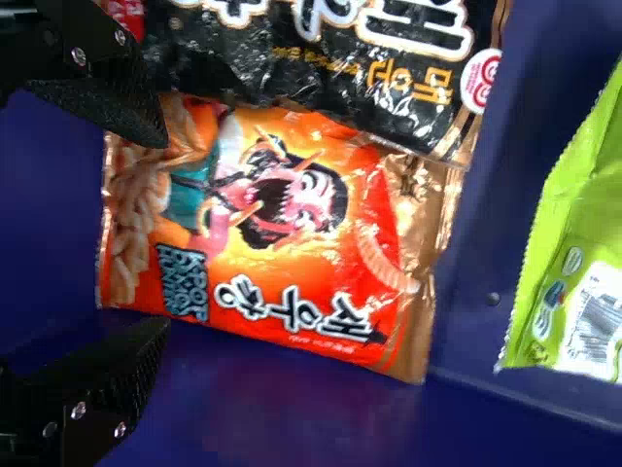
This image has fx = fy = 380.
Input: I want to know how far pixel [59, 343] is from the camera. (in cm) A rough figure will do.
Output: 23
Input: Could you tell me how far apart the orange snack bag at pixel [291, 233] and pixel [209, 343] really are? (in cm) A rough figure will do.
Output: 9
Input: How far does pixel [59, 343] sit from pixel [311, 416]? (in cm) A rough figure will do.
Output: 16
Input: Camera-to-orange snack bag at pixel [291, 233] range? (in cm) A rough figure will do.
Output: 20
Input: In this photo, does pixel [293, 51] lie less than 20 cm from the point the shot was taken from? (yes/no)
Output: Yes
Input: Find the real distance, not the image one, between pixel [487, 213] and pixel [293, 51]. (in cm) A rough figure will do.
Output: 14
